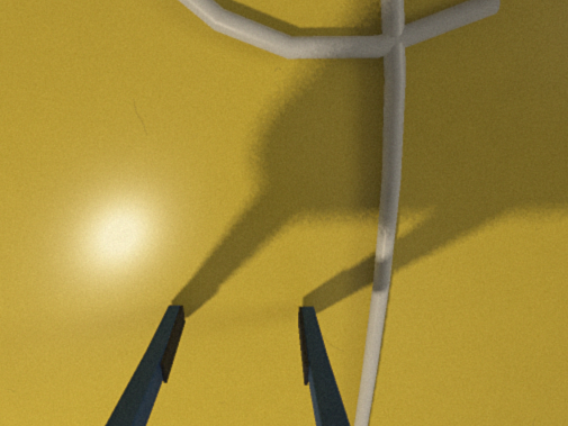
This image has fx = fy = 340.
- Which of these two is further from the camera: the point at 277,179, the point at 291,9?
= point at 277,179
- If I drew a straight line from the point at 528,357 to the point at 291,9, how long would it be? Answer in centimetres. Digits only.
= 18.6
- What distance is the point at 528,357 from the camera at? Answer in centimetres. Digits only.
= 17.4
- What's the z-distance of the point at 488,60 from the camera? Answer in centimetres. Digits only.
= 11.6
- In this picture, how far from the camera is the point at 560,204? Answer in centimetres. Digits only.
= 14.0
- What's the depth to the point at 319,5? Answer in centimetres. Digits only.
= 10.5
- Depth of the point at 521,305 from the viewer? Answer in centimetres. Digits only.
= 16.0
